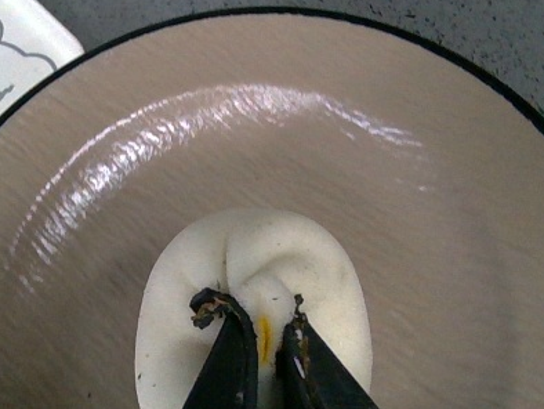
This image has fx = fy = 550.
proximity winner the spot at (416, 18) vs the spot at (377, 264): spot at (377, 264)
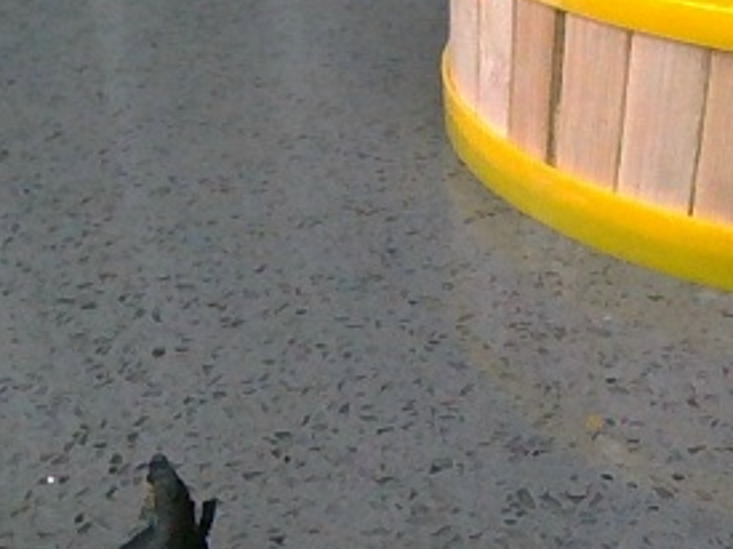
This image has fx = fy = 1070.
proximity winner the spot at (171, 491) vs the spot at (585, 241): spot at (171, 491)
